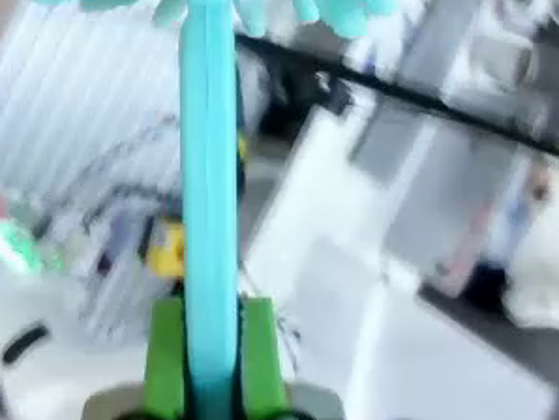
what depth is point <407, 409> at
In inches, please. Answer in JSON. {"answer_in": 32.3}
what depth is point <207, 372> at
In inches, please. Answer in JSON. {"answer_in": 4.8}
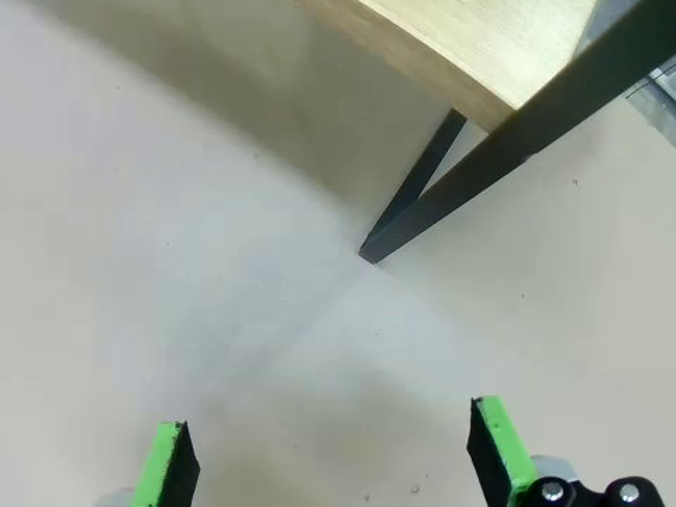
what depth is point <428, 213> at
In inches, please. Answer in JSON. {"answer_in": 7.0}
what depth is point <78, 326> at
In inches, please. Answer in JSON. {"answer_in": 9.1}
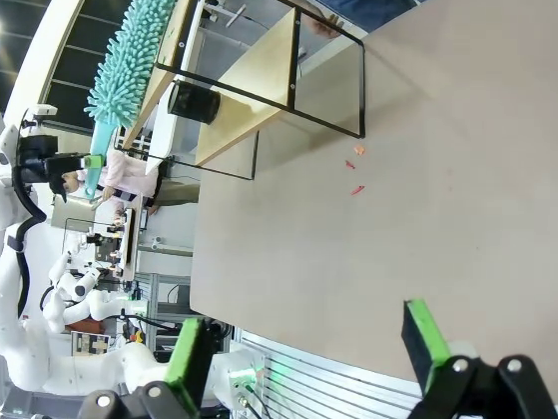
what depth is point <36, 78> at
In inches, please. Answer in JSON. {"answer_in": 173.6}
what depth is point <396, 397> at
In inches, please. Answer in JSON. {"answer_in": 23.6}
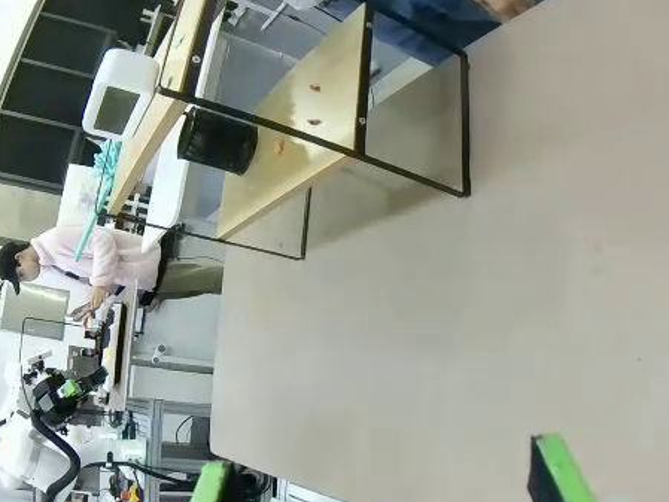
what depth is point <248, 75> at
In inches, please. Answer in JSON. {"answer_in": 95.2}
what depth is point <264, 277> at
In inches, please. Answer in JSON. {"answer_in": 41.9}
